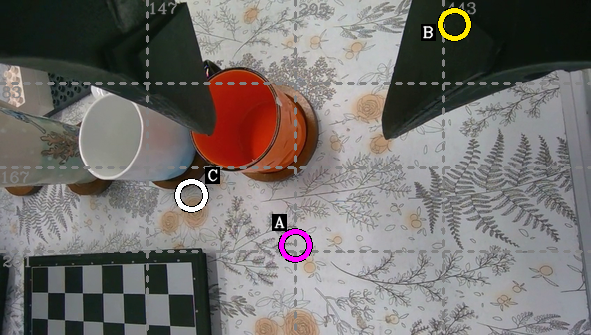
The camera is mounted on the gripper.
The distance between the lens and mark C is 37.3 centimeters.
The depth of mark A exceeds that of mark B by 24.0 centimeters.
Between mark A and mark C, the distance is 14.7 centimeters.
